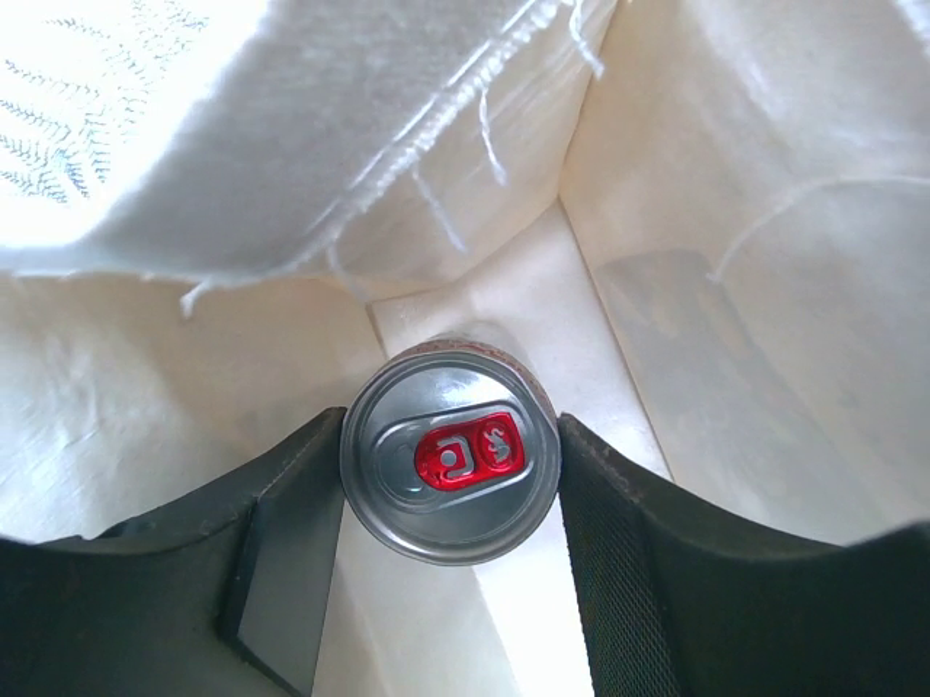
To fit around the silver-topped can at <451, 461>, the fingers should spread 0.051m.
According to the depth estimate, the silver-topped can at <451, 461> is 0.130m from the camera.
